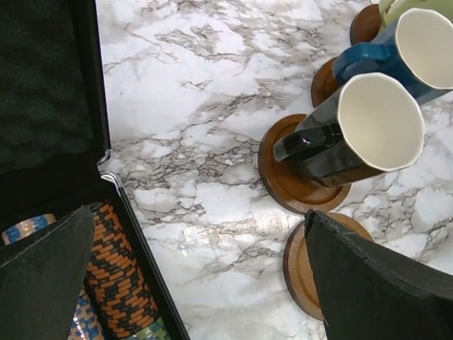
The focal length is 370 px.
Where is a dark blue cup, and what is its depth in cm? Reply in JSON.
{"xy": [420, 51], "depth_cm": 33.4}
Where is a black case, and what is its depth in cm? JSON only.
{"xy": [9, 135], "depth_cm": 24.2}
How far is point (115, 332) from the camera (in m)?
0.277
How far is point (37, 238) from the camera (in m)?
0.109
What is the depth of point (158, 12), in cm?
39.9
